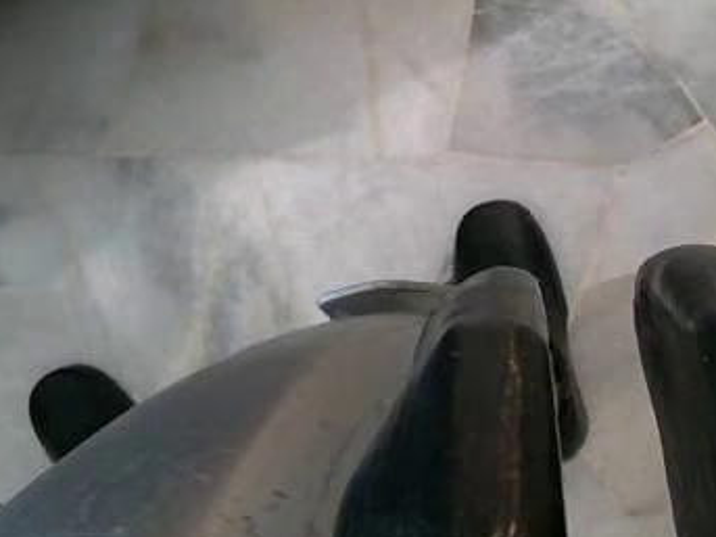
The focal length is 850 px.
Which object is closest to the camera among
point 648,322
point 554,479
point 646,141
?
point 554,479

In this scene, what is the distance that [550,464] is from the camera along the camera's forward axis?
0.202 ft

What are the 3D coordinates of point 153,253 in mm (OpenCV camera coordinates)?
(-155, -12, 671)

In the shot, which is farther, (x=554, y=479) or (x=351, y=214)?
(x=351, y=214)

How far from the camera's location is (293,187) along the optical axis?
657mm

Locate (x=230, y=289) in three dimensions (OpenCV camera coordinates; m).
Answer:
(-0.096, 0.016, 0.664)

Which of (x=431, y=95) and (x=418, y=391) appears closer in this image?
(x=418, y=391)

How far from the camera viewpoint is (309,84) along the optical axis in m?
0.655

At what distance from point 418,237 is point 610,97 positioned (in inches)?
7.21

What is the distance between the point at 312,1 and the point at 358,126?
0.104 meters

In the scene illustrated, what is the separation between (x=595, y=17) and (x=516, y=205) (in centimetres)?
15.9

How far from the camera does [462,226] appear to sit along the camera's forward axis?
63.5cm

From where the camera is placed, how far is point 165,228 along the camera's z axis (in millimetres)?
669

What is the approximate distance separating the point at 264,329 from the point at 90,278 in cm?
13.9

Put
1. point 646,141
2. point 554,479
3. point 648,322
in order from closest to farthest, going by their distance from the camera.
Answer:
point 554,479, point 648,322, point 646,141

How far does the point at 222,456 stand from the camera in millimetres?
134

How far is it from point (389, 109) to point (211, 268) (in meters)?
0.183

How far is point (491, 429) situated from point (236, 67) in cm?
63.0

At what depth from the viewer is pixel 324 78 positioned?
2.145 feet

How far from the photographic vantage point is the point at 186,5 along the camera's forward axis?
2.185ft

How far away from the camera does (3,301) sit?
0.685m

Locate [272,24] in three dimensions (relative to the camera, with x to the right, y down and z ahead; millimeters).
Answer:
(-65, -189, 658)

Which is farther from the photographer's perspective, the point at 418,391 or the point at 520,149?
the point at 520,149
